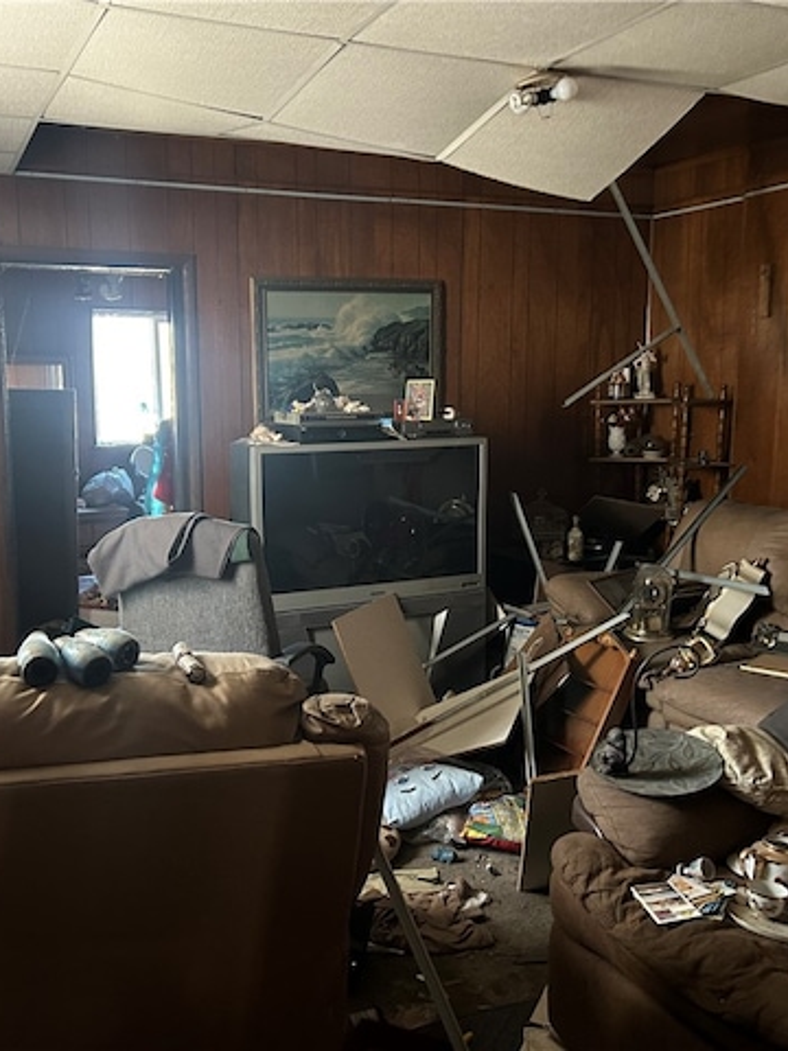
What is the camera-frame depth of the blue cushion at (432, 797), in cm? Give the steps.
Edge pixels: (382, 807), (484, 777)
True span across the line of sight: about 38.1 cm
Span in the image = sqrt((484 - 382)^2 + (807 - 777)^2) = 106 px
Focal length: about 960 px
Depth = focal length * true span / span in the image = 960 * 38.1 / 106 = 345.1 cm
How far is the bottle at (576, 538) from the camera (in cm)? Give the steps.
Edge pixels: (576, 514), (576, 563)
True span across the line of sight: about 24.4 cm
Span in the image = 563 - 514 = 49 px
Depth = focal length * true span / span in the image = 960 * 24.4 / 49 = 478.0 cm
